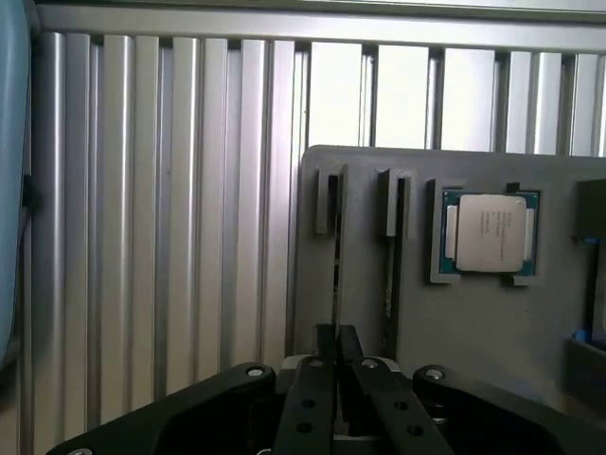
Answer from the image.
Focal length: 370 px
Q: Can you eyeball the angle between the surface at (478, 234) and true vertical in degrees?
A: 88 degrees.
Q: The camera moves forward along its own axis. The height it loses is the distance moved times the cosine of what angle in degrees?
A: 1 degree.
